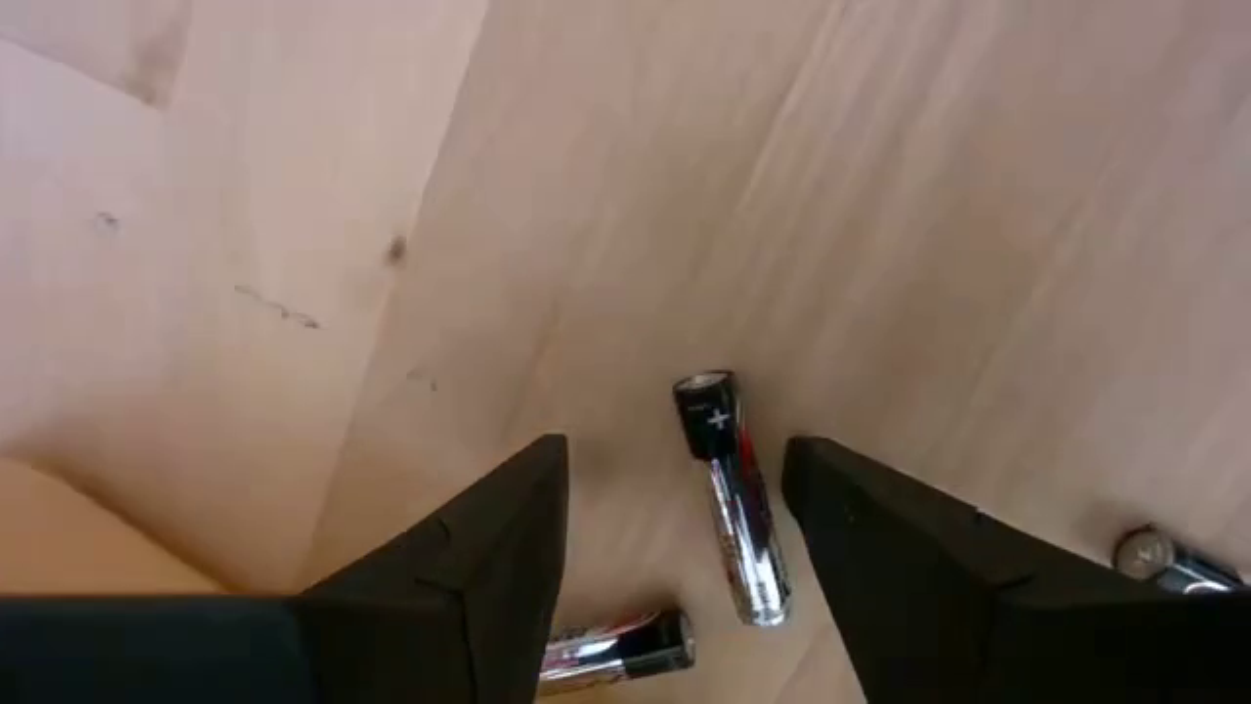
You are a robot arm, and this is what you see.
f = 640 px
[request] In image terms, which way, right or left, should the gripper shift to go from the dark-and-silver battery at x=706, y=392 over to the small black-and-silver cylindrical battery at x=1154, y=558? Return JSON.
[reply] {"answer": "right"}
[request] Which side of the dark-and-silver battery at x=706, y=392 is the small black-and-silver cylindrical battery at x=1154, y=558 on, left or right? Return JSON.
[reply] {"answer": "right"}
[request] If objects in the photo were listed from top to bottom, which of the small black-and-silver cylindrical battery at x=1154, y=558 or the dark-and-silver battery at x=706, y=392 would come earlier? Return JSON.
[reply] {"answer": "the dark-and-silver battery"}
